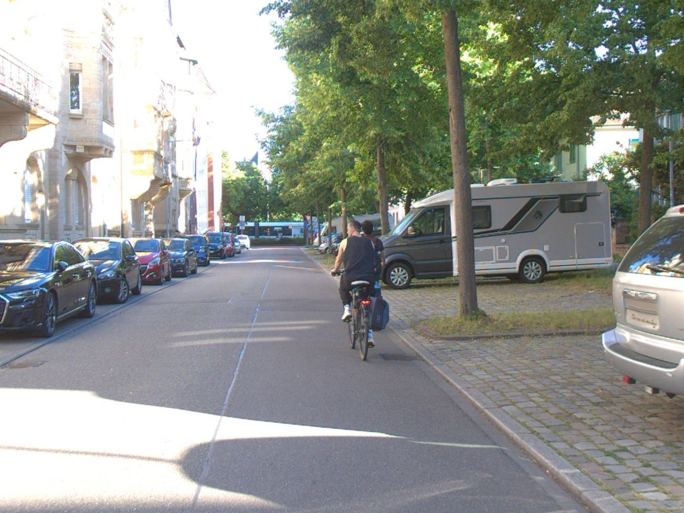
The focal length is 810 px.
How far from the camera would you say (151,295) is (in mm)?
21540

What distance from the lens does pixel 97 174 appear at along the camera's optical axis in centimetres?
3287

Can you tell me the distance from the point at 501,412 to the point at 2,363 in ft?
21.8

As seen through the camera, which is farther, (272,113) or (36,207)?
(272,113)

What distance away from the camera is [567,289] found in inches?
770

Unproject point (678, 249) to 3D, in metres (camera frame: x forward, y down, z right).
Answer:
(6.35, -0.05, 2.57)

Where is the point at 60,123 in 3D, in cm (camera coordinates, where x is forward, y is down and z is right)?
(2621, -417, -927)

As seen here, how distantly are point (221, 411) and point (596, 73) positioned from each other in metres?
14.7

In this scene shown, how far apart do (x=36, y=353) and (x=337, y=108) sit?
15.7 m

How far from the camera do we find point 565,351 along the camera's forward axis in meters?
10.5

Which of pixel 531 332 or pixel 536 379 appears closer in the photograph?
pixel 536 379

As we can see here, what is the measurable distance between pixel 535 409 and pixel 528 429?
2.54 feet

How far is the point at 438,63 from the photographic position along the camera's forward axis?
23.3 metres

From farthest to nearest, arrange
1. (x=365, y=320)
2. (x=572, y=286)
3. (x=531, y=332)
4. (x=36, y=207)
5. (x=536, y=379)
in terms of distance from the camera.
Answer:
(x=36, y=207) > (x=572, y=286) > (x=531, y=332) > (x=365, y=320) > (x=536, y=379)

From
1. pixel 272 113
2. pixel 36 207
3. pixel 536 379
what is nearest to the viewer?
pixel 536 379

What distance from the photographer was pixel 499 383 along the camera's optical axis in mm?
8550

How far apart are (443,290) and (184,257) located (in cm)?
1346

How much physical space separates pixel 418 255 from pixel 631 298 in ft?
50.9

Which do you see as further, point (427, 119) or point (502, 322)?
point (427, 119)

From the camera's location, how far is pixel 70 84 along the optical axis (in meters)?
27.1

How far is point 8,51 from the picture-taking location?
70.0 ft

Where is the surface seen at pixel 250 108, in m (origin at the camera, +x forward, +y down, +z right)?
(37.15, -6.47, -4.21)

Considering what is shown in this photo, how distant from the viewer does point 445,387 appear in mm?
8622
